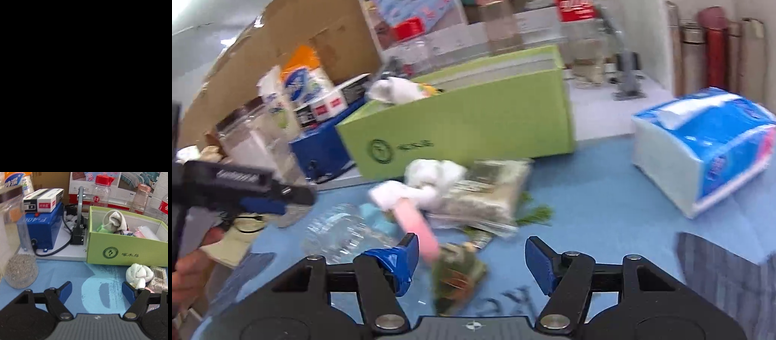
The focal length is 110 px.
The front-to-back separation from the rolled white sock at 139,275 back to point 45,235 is 1.5 in.
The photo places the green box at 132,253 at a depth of 9.3 in.
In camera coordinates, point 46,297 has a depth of 3.3 in.
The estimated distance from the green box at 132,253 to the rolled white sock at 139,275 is 2.1 in.
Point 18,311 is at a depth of 2.3 in.
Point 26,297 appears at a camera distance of 3.3 in.
